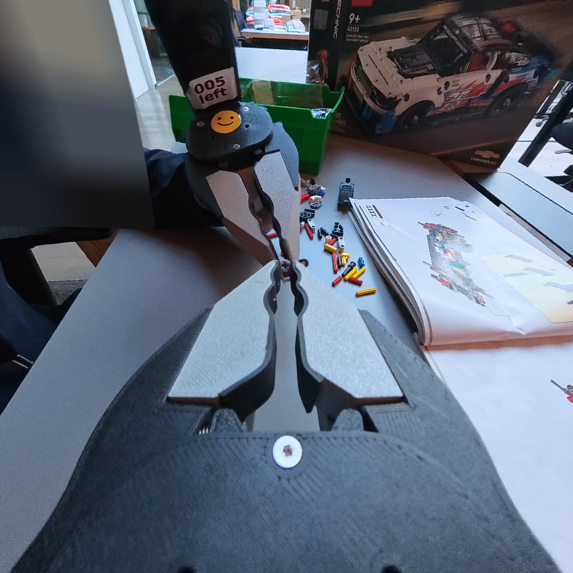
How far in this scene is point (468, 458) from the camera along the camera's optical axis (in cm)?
5.3

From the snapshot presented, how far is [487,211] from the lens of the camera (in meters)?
0.386

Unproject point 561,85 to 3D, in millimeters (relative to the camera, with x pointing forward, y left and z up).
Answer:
(2806, -3214, 2343)

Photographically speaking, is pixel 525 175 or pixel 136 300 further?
pixel 525 175

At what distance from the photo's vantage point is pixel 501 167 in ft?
1.674

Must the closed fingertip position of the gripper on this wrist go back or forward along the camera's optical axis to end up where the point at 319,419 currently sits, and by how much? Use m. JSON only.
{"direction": "forward", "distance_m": 0.023}

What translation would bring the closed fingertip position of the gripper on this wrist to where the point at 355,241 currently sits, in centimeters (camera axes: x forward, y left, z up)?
(17.3, -9.4, 4.7)

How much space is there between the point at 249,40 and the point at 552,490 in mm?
3630

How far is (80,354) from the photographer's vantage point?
0.674ft

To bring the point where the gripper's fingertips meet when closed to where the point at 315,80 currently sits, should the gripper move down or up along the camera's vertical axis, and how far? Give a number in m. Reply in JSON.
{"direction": "up", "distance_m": 0.417}

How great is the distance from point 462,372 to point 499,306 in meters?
0.086

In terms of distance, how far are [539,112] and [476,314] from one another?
4845 mm

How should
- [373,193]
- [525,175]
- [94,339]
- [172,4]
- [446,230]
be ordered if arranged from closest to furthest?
1. [172,4]
2. [94,339]
3. [446,230]
4. [373,193]
5. [525,175]

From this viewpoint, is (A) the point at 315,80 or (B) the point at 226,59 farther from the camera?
(A) the point at 315,80

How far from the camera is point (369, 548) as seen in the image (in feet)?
0.126

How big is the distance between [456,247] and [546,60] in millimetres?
383

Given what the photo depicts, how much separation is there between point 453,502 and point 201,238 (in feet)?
1.073

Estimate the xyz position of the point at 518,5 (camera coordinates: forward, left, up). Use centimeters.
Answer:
(36.8, -35.5, 43.1)

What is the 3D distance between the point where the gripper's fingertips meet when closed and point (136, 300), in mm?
181

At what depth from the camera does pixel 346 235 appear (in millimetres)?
334

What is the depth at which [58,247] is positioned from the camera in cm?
132.8

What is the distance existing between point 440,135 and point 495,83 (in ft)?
0.337

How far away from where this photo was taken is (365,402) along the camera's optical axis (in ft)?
0.209

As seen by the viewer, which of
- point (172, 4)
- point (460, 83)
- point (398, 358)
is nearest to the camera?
point (398, 358)

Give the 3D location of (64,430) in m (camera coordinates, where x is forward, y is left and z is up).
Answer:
(0.168, 0.155, -0.101)

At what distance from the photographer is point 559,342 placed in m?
0.224

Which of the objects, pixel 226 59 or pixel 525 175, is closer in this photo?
pixel 226 59
